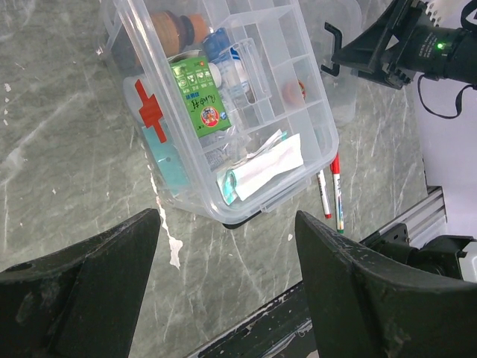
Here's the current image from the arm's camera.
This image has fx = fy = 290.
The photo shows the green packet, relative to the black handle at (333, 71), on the left.
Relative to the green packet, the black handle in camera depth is farther.
